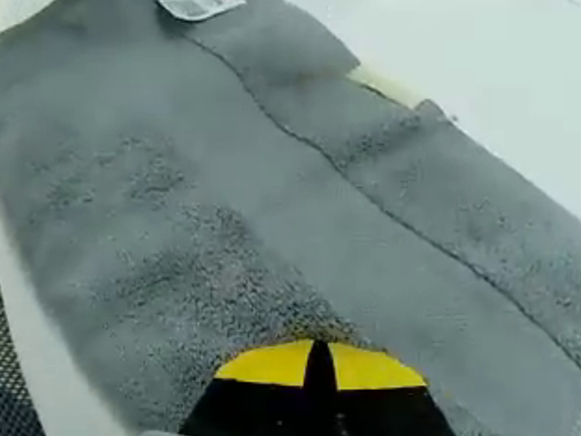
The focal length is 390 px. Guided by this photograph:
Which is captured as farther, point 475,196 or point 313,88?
point 313,88

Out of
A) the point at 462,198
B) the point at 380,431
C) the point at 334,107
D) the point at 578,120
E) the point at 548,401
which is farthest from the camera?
the point at 578,120

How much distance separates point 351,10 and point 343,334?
8.80 inches

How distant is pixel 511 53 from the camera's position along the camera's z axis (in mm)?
233

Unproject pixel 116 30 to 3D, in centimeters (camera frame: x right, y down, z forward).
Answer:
(-9.9, -10.0, 18.6)

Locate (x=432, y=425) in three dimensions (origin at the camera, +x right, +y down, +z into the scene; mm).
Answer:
(28, 44, 69)

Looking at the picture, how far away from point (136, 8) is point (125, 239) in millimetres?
139

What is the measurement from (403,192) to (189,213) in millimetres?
83

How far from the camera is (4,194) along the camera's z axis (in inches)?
5.87

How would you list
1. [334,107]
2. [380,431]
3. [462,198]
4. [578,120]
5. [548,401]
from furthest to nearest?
1. [578,120]
2. [334,107]
3. [462,198]
4. [548,401]
5. [380,431]

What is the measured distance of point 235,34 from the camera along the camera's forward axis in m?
0.188

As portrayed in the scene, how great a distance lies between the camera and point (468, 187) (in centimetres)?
15.2

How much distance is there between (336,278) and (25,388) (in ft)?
0.411

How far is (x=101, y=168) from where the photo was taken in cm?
15.1

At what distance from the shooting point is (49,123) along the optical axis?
0.162 m

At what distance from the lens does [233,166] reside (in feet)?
0.509

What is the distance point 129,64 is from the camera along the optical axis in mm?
179

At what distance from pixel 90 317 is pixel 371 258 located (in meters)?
0.101

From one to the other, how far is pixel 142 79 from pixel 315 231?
0.114 meters

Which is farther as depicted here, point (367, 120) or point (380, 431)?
point (367, 120)

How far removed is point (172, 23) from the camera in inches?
7.51

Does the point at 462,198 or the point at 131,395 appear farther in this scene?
the point at 462,198

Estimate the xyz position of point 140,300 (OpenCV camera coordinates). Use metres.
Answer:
(-0.050, 0.029, 0.125)
